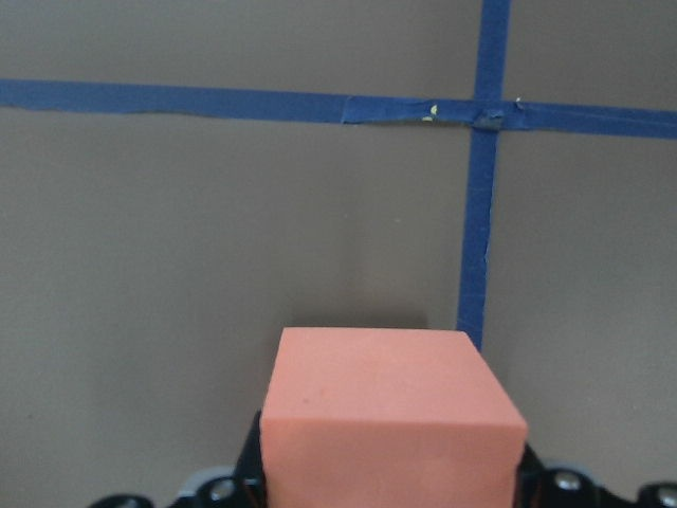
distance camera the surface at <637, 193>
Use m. About 0.178 m.
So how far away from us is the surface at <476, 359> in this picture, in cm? About 15.1 cm.
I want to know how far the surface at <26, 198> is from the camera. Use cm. About 16.5 cm.
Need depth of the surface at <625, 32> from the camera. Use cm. About 17.1 cm.
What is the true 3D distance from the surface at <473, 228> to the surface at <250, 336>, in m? About 0.088 m.
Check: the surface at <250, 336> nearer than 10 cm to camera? Nope.
